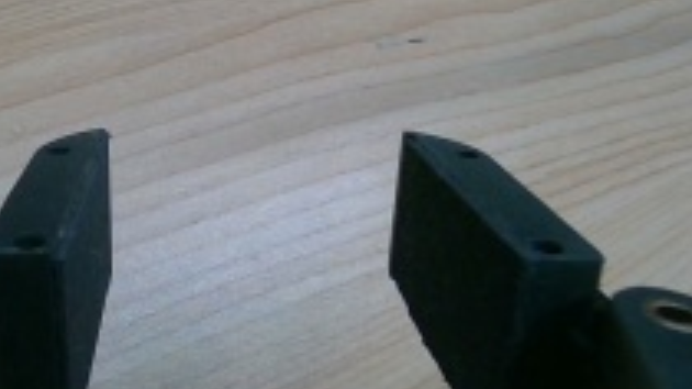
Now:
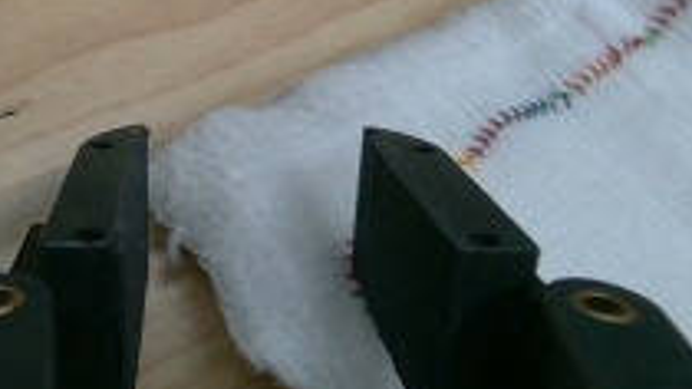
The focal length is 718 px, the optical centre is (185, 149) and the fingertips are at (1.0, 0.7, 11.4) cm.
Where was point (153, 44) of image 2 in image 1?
[485, 19]
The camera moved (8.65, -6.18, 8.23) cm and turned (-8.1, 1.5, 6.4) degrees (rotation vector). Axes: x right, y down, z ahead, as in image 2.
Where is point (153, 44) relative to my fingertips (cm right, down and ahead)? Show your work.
Match in image 1: (485, 19)
Lens distortion: small
With the camera's turn undone = (485, 19) rotated by (8.1, -1.5, -6.4) degrees = (452, -120)
Shift in x = 452 - 153 = 299 px
Pixels from centre = 452 - 185 = 267 px
Depth = (focal length · move right - pixels from centre · move ahead) / shift = (718 · 8.65 - 267 · 8.23) / 299 = (6210.7 - 2197.41) / 299 = 4013.29 / 299 = 13.4 cm
Right of the camera = (x - centre x) · depth / focal length = (153 - 185) · 13.4 / 718 = -0.6 cm
Down from the camera = (y - centre y) · depth / focal length = (44 - 149) · 13.4 / 718 = -2.0 cm
From the fingertips = (right, down, depth) - fingertips = (-0.6, -2.0, 13.4) - (1.0, 0.7, 11.4) = (-1.6, -2.7, 2.0) cm
Is that point where the fingertips would close? no
